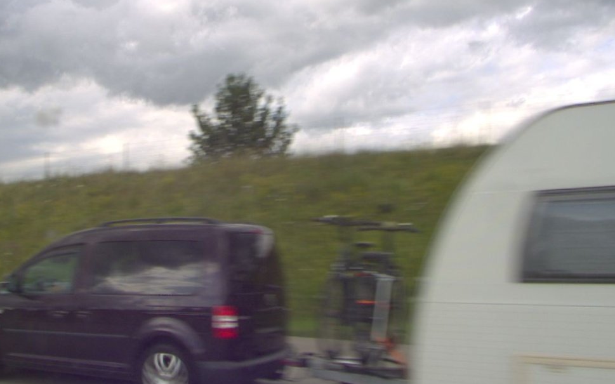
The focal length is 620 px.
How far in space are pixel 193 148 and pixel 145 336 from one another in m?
27.5

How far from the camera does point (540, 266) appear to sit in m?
4.49

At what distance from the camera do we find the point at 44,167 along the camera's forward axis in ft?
100

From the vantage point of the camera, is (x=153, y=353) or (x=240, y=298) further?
(x=153, y=353)

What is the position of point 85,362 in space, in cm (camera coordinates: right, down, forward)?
(-231, 170, 612)

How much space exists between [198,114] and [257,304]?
91.0 feet

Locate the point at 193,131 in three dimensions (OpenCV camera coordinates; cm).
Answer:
(-623, -320, 3343)

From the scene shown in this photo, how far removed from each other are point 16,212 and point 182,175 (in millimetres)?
7517

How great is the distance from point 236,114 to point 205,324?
91.4 feet

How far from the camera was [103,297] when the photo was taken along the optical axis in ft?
20.2

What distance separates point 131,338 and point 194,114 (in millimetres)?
26882

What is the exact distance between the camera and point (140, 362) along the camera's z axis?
5880 millimetres

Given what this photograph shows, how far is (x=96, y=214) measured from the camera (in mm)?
23567

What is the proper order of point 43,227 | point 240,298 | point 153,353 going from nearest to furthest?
1. point 240,298
2. point 153,353
3. point 43,227

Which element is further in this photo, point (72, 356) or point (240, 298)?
point (72, 356)

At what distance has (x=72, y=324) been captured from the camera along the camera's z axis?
20.3 ft

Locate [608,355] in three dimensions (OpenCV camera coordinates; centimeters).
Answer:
(189, 102, 433)

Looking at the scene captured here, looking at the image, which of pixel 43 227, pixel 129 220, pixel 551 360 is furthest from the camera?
pixel 43 227

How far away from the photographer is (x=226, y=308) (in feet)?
18.4

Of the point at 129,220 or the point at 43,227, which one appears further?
the point at 43,227

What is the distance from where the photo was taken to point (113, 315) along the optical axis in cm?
601

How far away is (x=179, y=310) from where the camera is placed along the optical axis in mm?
5743

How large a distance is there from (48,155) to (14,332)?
85.2ft
